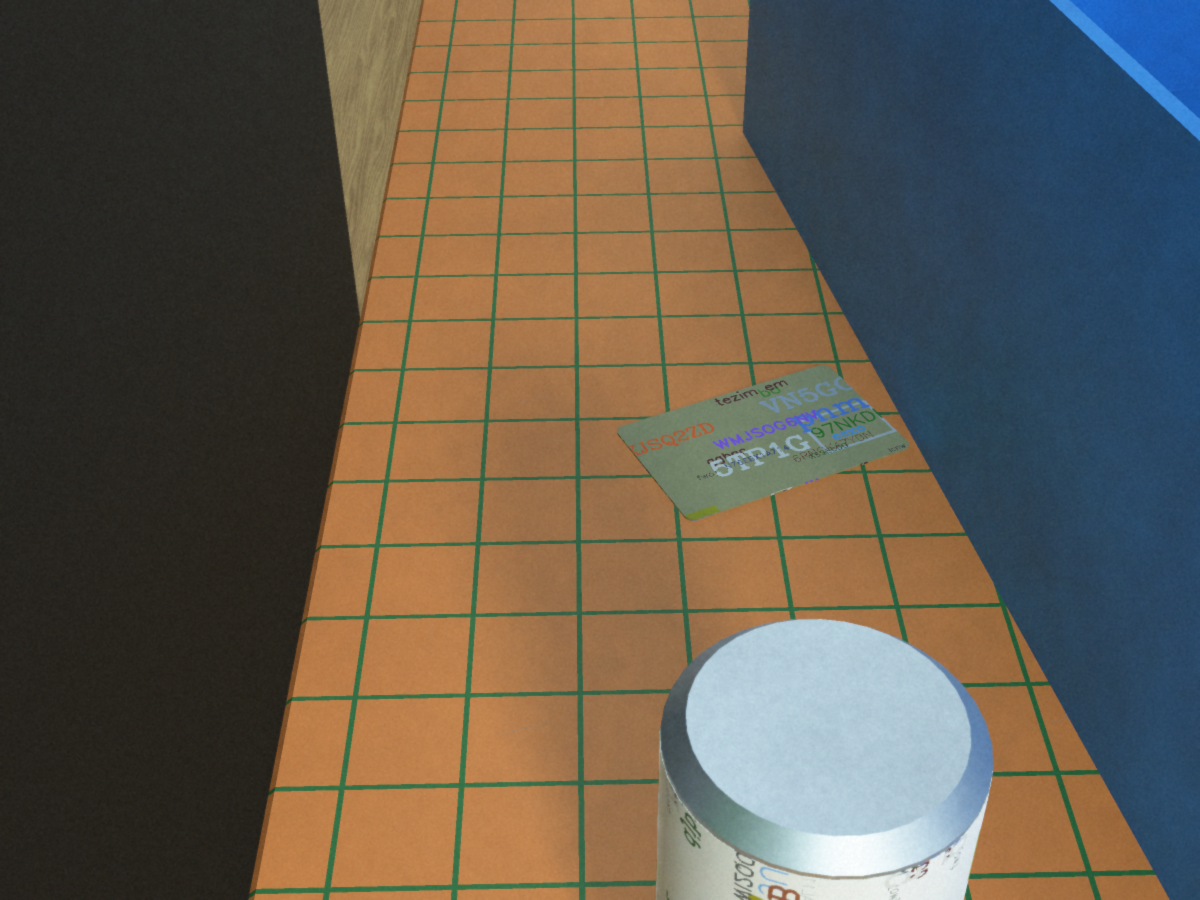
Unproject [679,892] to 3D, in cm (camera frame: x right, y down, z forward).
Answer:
(1.3, 7.3, 24.6)

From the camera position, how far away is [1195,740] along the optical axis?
34.5 cm

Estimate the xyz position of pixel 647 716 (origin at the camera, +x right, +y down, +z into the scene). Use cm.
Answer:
(1.3, 7.4, 41.4)

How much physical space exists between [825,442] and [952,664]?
104mm

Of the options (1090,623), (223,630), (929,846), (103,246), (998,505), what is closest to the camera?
(929,846)

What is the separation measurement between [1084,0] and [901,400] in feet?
0.876

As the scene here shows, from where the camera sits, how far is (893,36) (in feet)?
1.583

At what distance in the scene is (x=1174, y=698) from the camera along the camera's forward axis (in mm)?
352

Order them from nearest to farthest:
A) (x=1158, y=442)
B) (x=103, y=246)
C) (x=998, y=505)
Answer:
(x=1158, y=442) < (x=998, y=505) < (x=103, y=246)

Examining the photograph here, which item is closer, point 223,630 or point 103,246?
point 103,246

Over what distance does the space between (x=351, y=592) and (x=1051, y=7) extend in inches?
10.07

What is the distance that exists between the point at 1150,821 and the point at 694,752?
0.624 ft

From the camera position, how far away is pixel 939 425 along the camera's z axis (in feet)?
1.585

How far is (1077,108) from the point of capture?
0.365 m

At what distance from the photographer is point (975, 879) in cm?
37.2

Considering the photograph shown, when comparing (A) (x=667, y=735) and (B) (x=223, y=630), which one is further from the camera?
(B) (x=223, y=630)

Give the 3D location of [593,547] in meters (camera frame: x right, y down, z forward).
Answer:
(-0.002, 0.031, 0.468)

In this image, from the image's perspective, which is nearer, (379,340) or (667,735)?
(667,735)

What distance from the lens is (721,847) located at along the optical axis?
22.6 cm

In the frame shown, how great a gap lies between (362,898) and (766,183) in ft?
1.259

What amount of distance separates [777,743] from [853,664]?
0.022 m

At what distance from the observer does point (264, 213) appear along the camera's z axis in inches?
44.59

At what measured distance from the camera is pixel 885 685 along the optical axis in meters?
0.243
